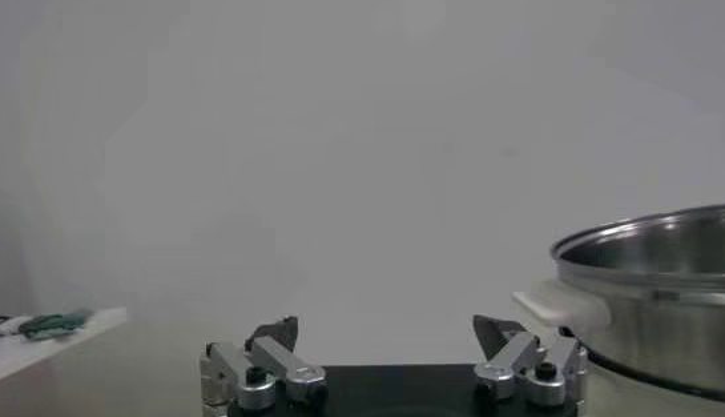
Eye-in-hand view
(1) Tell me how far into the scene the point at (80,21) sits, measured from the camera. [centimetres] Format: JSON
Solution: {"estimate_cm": 71.1}
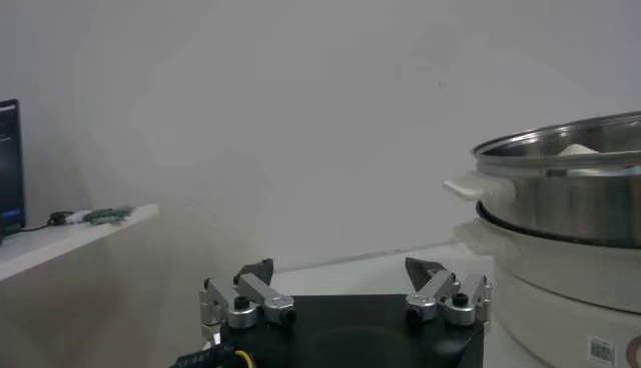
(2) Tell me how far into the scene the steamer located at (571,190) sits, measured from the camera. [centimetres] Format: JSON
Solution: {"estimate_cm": 26.3}
